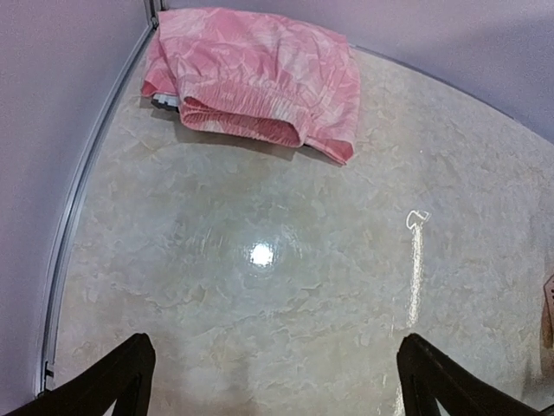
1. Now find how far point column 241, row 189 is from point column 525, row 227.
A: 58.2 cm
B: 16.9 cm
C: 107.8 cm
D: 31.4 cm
A: 58.2 cm
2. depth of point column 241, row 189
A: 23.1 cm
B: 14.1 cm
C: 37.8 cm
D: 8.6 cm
C: 37.8 cm
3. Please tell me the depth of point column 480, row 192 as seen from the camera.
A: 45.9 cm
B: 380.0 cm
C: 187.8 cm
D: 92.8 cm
A: 45.9 cm
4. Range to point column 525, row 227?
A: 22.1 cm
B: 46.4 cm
B: 46.4 cm
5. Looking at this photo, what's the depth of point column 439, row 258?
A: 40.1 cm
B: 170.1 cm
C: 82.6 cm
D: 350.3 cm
A: 40.1 cm
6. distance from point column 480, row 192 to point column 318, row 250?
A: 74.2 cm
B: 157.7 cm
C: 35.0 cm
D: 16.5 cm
C: 35.0 cm
